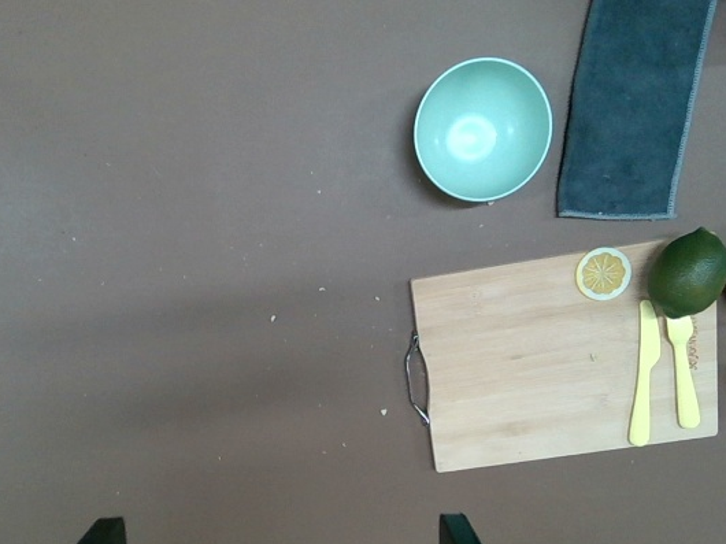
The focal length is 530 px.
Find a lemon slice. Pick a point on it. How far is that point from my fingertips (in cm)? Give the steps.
Where the fingertips would meet: pixel (284, 524), depth ≈ 16.4 cm
Lemon slice: pixel (604, 273), depth ≈ 57.5 cm
Forward = object depth - fingertip depth = 57.5 - 16.4 = 41.1 cm
Right of the fingertips ≈ 32.2 cm
Down from the fingertips ≈ -12.3 cm
Total distance = √(forward² + right² + down²) = √(41.1² + 32.2² + (-12.3)²) = 53.6 cm
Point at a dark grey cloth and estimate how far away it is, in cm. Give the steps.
Pixel: (643, 47)
Opposite edges: (572, 95), (689, 118)
Apparent size = √((689 - 572)² + (118 - 95)²) = 119 px
True size ≈ 12.5 cm
Distance from the camera = focal length × true size / apparent size = 530 × 12.5 / 119 = 55.7 cm
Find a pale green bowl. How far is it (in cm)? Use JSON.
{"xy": [482, 124], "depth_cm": 55.3}
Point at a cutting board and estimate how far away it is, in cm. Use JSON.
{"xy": [530, 362], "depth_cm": 60.4}
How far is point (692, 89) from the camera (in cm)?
54.3
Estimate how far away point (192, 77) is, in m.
0.567
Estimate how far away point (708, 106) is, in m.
0.548
